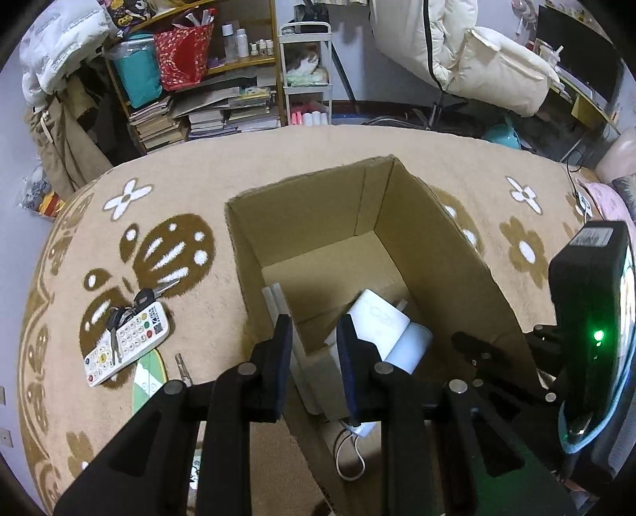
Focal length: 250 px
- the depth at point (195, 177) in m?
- Approx. 0.32 m
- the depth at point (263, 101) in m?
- Approx. 0.87 m
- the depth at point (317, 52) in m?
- Approx. 0.82 m
